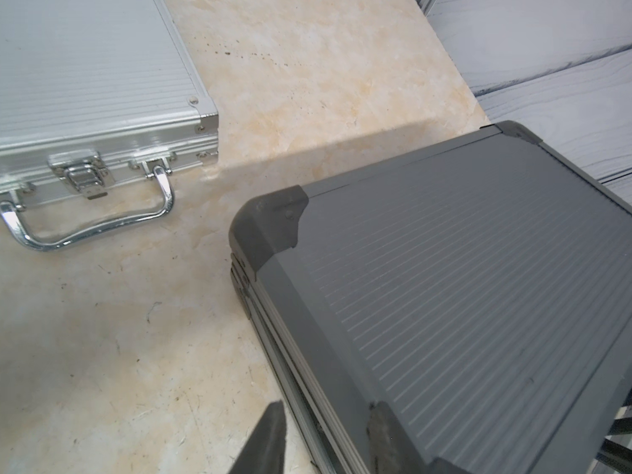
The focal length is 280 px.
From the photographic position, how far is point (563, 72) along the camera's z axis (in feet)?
1.448

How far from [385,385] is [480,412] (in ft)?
0.157

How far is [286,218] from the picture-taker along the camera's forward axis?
0.170m

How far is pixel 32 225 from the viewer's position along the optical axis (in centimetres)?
20.2

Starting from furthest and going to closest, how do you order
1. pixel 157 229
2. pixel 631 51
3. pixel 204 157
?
pixel 631 51
pixel 204 157
pixel 157 229

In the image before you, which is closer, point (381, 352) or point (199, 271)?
point (381, 352)

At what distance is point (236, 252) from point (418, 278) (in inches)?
4.41

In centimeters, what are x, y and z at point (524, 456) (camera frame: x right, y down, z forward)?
(9.6, 9.5, 12.9)

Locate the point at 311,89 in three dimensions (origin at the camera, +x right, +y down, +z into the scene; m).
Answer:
(-0.006, -0.172, 0.355)

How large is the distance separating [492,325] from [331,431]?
10.5 centimetres

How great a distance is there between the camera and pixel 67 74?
0.191m

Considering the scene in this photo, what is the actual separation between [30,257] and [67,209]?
39mm

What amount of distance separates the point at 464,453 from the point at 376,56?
465 millimetres

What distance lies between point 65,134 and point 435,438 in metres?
0.263

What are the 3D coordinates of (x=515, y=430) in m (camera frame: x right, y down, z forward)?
(0.095, 0.087, 0.134)

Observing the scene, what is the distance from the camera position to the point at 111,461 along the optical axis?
0.178 metres

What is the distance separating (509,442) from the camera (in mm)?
130

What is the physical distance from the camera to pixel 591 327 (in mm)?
175

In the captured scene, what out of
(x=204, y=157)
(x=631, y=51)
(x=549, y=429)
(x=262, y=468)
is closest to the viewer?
(x=262, y=468)

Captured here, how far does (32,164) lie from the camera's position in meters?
0.182

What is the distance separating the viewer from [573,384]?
0.500 ft

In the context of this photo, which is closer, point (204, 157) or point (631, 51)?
point (204, 157)

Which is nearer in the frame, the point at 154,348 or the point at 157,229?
the point at 154,348
